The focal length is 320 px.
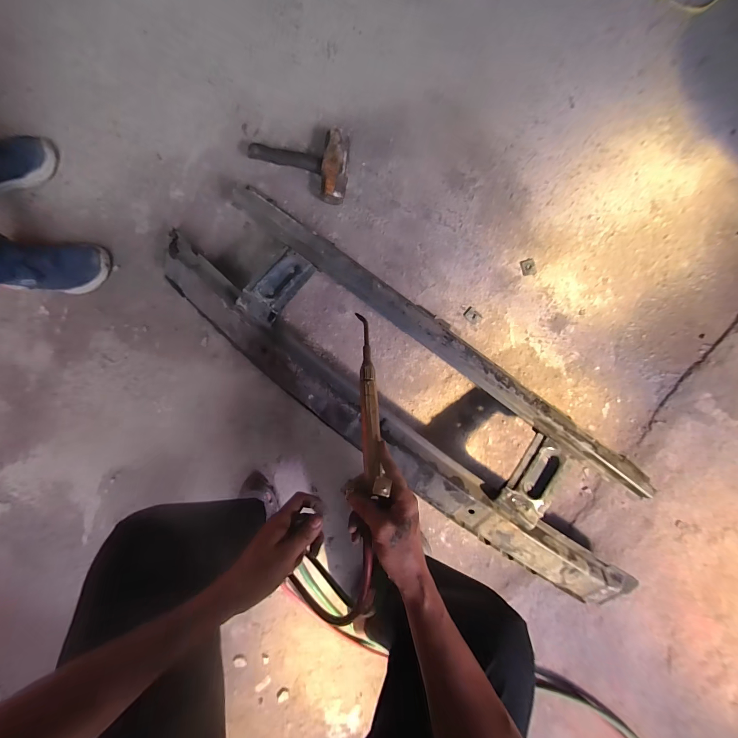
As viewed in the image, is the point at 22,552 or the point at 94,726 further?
the point at 22,552

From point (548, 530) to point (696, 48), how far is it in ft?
3.88

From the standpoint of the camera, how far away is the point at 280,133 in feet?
2.74

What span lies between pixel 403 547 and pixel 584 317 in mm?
718

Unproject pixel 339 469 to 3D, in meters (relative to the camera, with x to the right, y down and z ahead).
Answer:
(-0.075, 0.255, 0.818)

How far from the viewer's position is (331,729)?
0.83 metres

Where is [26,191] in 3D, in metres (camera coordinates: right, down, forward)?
(-0.891, -0.462, 0.837)

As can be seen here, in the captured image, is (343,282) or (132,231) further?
(132,231)

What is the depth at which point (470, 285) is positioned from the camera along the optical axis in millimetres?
804

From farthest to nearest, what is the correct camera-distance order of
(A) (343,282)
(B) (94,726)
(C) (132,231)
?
(C) (132,231) → (A) (343,282) → (B) (94,726)

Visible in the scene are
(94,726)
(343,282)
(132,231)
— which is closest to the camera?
(94,726)

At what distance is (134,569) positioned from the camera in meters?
0.49

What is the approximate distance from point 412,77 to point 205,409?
1.00 m

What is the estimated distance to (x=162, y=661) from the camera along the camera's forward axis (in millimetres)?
310

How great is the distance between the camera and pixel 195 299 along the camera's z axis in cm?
75.7

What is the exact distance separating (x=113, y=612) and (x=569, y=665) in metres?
0.95

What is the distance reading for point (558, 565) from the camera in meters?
0.66

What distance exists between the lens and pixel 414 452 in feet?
2.20

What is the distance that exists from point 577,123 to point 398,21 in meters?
0.52

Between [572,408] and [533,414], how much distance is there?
174mm

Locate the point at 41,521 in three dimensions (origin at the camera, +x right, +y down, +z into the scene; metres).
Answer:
(-0.883, 0.410, 0.868)

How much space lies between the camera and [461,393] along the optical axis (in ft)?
2.64
